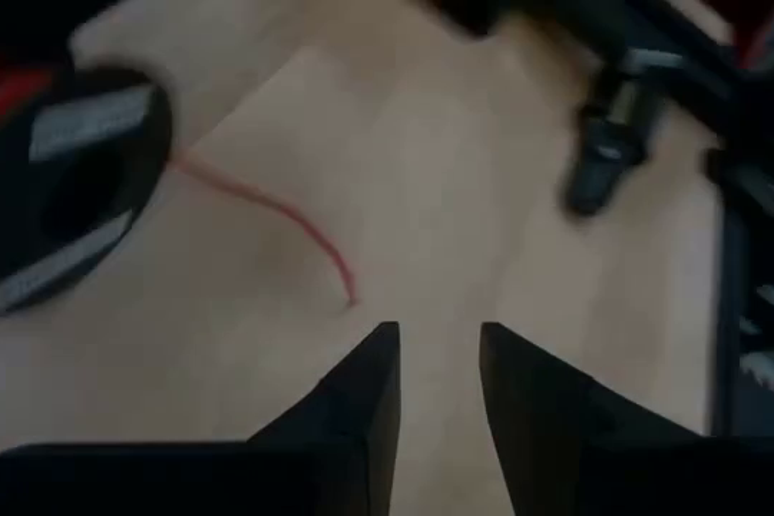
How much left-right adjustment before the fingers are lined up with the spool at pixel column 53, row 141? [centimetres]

Left by 8.1 cm

